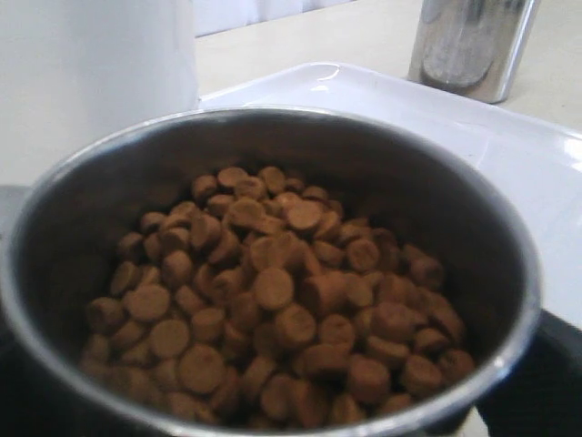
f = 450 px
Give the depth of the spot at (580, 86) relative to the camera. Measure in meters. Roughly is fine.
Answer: 0.37 meters
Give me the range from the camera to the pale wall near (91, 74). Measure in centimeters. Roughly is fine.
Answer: 12 centimeters
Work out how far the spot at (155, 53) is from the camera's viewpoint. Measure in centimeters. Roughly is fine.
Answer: 12 centimeters
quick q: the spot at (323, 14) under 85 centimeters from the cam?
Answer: yes
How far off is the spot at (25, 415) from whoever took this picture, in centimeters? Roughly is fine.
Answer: 6 centimeters
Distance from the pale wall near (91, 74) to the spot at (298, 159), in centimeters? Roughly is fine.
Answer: 6 centimeters
